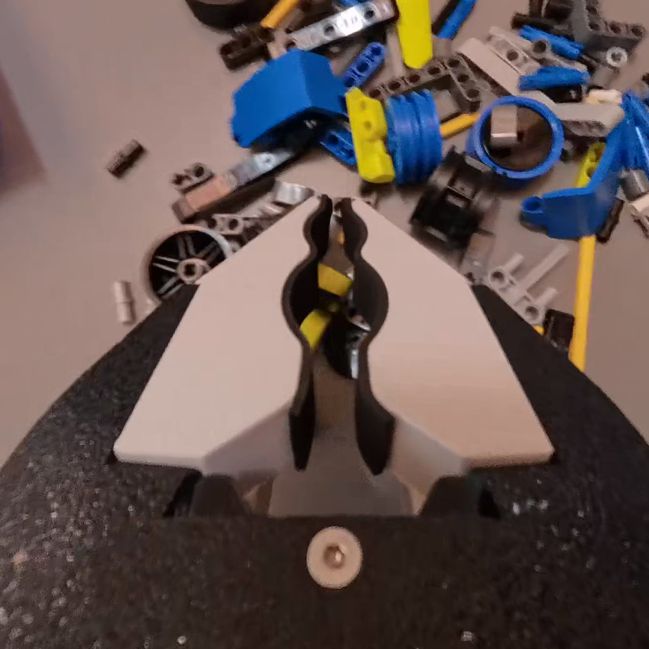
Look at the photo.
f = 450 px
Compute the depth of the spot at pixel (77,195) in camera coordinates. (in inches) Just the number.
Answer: 7
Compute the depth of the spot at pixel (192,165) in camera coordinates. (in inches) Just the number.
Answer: 6
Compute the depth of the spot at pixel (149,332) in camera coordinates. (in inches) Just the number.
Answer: 3
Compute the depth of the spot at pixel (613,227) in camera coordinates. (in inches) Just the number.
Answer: 6
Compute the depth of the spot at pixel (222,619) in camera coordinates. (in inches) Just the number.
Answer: 2
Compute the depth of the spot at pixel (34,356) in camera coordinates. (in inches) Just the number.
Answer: 7
